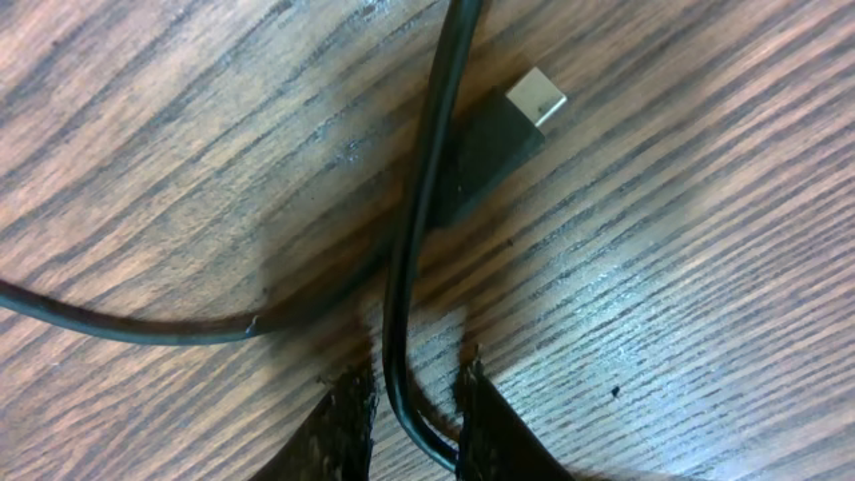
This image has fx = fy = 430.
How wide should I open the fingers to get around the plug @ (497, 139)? 12 mm
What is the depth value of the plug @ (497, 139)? 73 mm
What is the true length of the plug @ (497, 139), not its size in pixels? 28 mm
